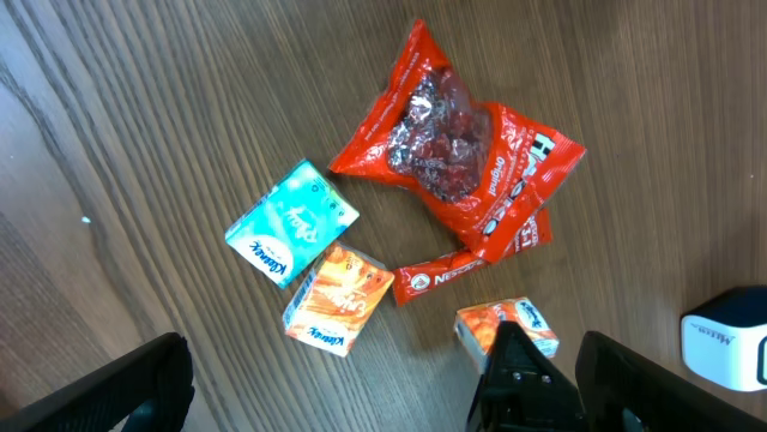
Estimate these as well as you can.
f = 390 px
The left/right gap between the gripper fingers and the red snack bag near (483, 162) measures 0.07 m to the right.
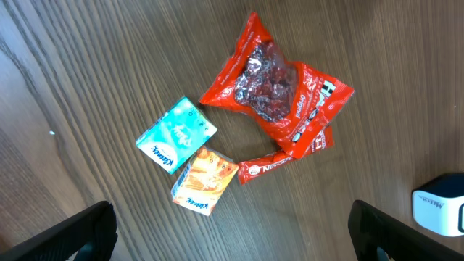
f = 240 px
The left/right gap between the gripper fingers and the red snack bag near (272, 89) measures 0.04 m to the right.
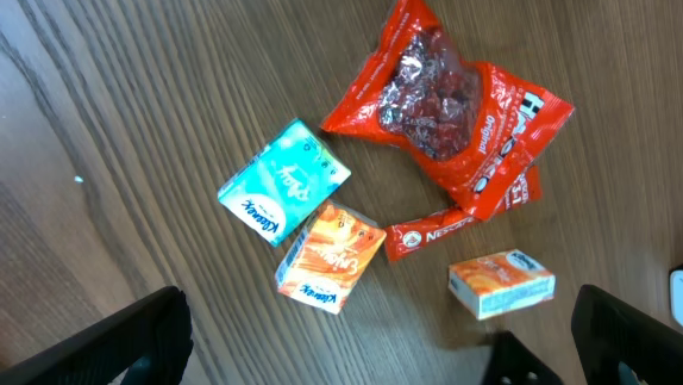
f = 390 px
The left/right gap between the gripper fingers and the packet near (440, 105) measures 0.04 m to the right.
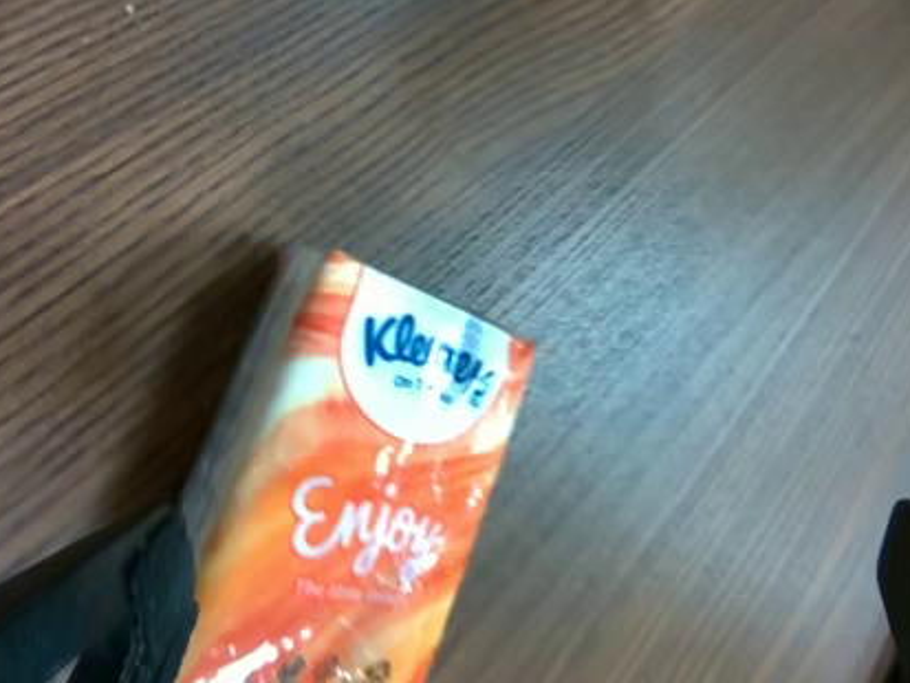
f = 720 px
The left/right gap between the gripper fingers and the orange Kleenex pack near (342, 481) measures 0.03 m to the left.
